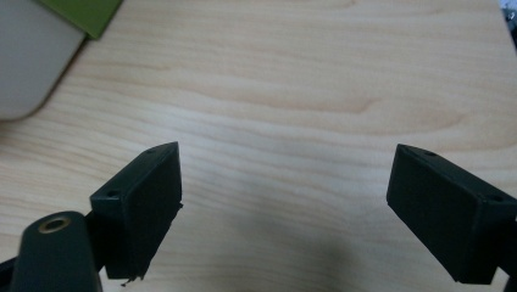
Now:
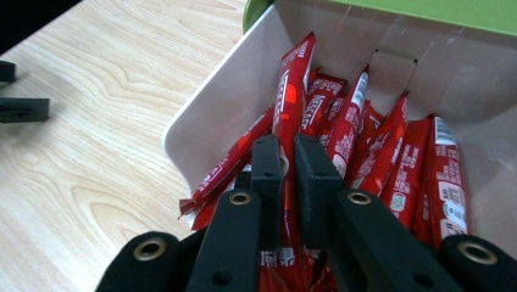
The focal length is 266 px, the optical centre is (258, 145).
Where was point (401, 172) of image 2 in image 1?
out of view
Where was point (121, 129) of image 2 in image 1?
out of view
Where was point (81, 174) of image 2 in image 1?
out of view
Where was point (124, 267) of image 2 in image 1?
on the gripper
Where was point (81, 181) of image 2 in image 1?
out of view
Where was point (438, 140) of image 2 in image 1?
out of view
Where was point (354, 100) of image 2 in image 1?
out of view
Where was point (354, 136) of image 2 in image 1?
out of view
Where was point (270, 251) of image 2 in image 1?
out of view
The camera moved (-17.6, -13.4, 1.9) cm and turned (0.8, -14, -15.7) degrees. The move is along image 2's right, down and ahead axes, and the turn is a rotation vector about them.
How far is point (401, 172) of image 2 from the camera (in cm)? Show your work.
Same point in image 1: out of view, so can't triangulate
Depth ~ 14.5 cm
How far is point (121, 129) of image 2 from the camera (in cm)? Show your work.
Same point in image 1: out of view, so can't triangulate
Depth ~ 26.0 cm
